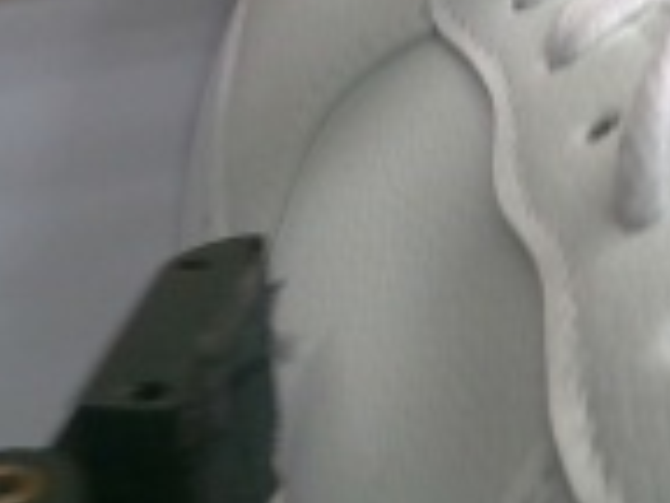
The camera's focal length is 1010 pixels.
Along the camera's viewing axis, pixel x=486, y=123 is 0.095 m out.
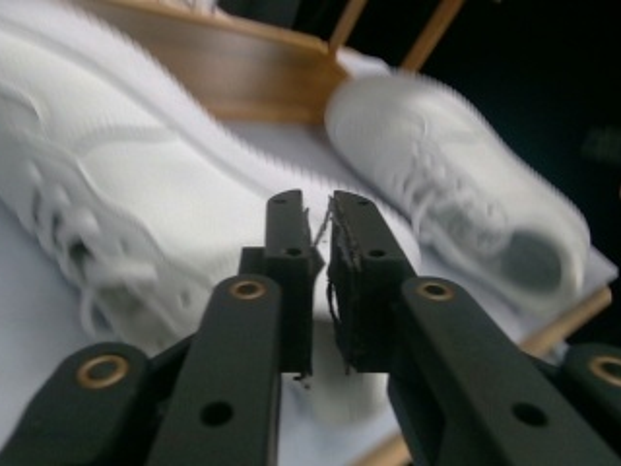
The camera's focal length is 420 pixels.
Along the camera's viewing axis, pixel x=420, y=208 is 0.362 m out.
